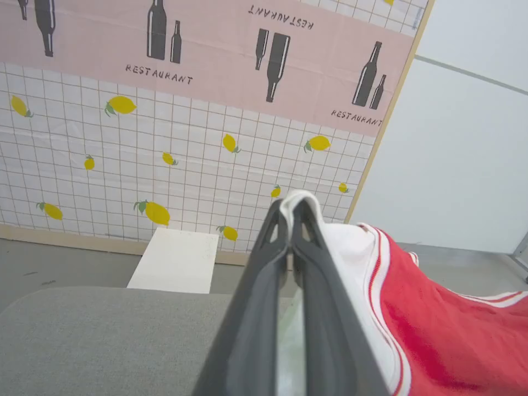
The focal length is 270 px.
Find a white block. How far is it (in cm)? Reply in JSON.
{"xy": [175, 261], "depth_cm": 84.0}
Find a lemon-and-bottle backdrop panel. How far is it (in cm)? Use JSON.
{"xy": [148, 137], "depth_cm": 80.2}
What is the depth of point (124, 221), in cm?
92.9
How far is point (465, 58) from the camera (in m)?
0.983
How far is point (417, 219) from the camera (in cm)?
131.4
